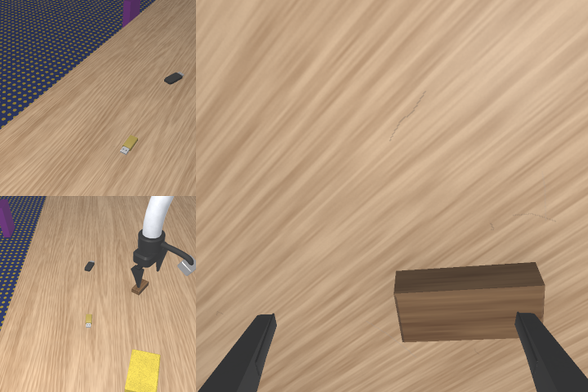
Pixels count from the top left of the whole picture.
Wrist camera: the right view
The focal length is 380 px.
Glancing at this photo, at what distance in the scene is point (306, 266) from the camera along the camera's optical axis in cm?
15.7

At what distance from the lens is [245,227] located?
0.150 m

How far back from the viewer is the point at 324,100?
0.124 metres

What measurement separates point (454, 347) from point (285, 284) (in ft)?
0.262

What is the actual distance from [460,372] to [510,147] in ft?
0.367

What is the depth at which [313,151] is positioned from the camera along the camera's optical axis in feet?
0.435

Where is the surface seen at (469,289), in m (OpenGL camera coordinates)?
(0.028, -0.033, -0.138)

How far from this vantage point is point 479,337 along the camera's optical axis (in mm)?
147

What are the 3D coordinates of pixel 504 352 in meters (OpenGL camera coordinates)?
(0.050, -0.070, -0.171)

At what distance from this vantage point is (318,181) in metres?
0.138

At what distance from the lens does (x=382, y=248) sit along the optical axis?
150 mm

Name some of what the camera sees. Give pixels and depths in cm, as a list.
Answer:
- block [466,301]: 13.9 cm

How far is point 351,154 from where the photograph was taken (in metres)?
0.132
